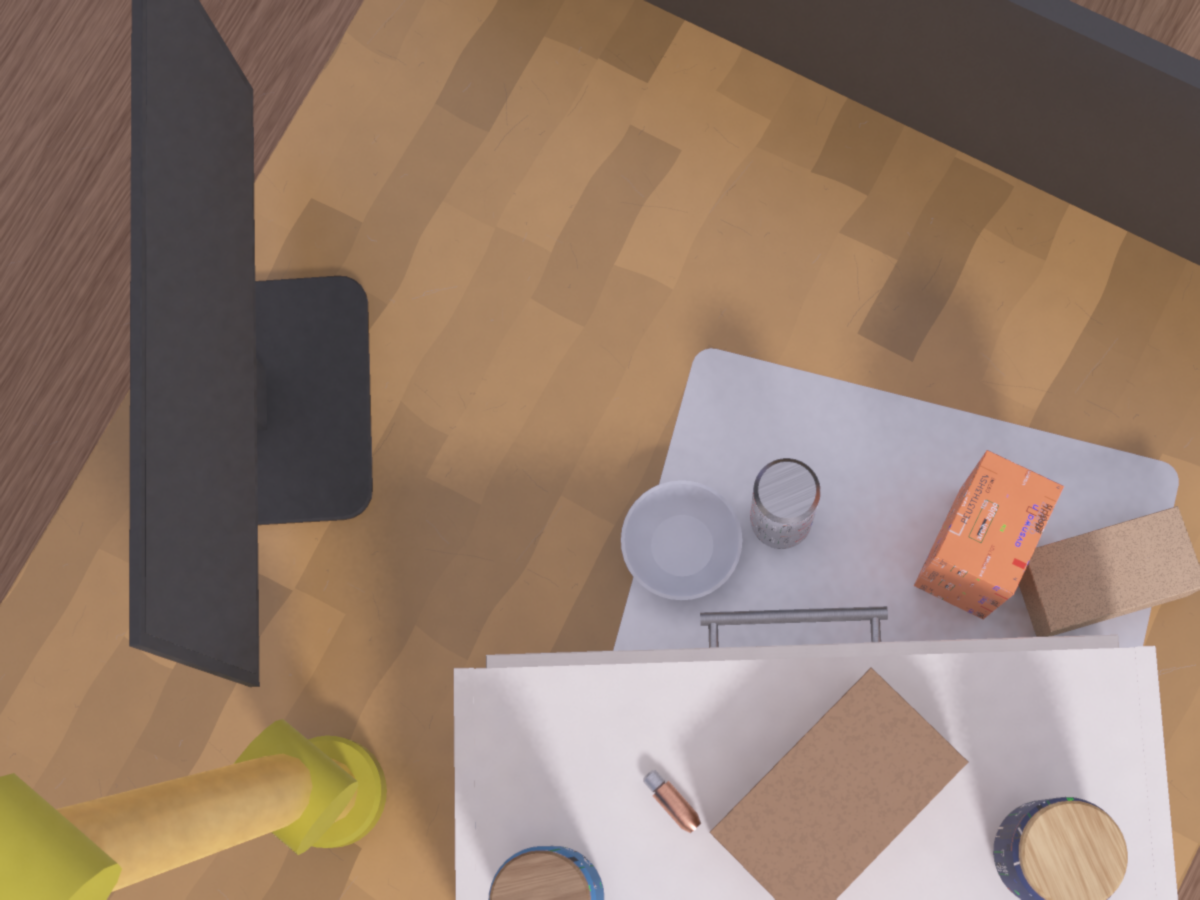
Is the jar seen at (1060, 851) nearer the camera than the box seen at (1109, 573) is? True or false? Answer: True.
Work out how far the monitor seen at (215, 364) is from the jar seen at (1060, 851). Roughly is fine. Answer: 0.7 m.
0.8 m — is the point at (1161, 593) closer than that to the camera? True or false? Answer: False.
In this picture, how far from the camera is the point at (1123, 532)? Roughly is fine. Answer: 1.5 m.
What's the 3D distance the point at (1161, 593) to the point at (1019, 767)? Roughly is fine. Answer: 0.2 m.
